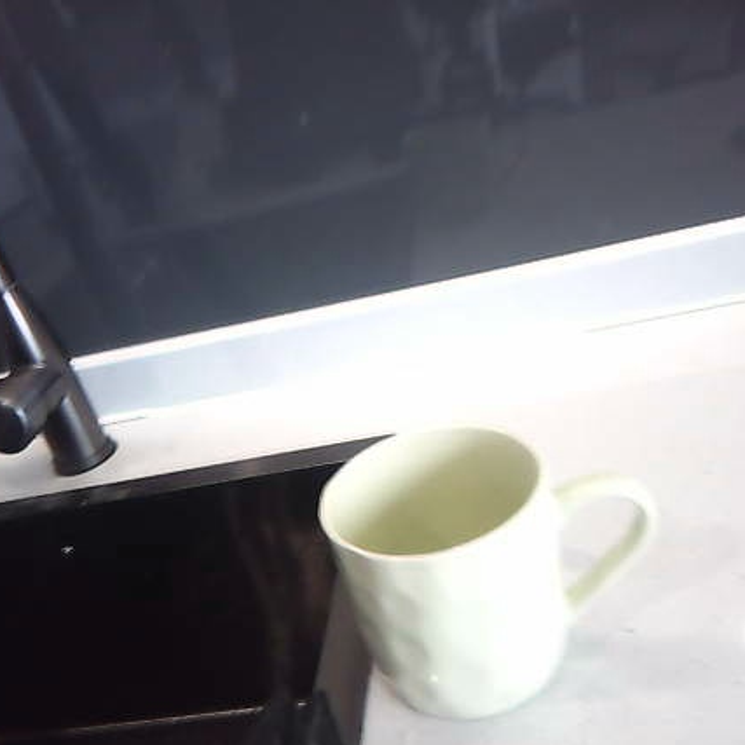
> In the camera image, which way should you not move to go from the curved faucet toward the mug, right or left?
left
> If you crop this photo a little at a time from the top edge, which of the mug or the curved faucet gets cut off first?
the curved faucet
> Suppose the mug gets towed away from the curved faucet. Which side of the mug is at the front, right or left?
right
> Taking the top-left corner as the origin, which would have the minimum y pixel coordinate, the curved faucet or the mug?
the curved faucet
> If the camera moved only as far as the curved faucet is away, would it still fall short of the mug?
no
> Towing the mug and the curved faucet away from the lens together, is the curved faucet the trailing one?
no
